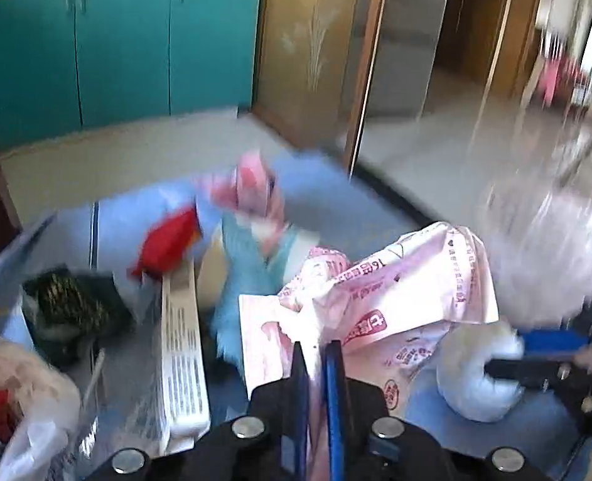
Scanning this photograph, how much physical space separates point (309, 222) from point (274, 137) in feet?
4.48

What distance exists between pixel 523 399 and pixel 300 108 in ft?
4.74

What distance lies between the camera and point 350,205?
440mm

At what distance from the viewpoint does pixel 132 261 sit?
0.34 metres

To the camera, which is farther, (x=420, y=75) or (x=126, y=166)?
(x=420, y=75)

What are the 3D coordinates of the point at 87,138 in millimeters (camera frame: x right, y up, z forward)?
(-952, 471, 1536)

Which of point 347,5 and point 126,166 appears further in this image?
point 126,166

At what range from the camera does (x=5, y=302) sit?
27.1 cm

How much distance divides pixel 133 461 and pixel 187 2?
1.80 meters

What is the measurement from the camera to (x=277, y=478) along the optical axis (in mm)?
66

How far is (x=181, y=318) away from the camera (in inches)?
9.54

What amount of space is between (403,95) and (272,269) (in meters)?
2.15

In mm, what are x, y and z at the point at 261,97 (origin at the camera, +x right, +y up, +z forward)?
(-175, 704, 1812)

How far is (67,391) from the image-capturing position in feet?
0.57

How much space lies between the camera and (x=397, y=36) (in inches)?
72.60

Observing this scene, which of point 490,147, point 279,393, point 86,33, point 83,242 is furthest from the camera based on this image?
point 490,147

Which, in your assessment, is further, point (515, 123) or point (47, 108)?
point (515, 123)

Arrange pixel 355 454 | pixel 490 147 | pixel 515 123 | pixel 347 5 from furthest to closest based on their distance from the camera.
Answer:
pixel 515 123, pixel 490 147, pixel 347 5, pixel 355 454

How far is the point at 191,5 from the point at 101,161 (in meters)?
0.78

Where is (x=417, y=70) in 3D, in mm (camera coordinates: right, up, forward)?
(707, 1014, 2052)

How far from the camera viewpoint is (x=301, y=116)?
1521 millimetres

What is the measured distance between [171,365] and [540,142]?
3011mm

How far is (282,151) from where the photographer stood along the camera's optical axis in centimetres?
159.0
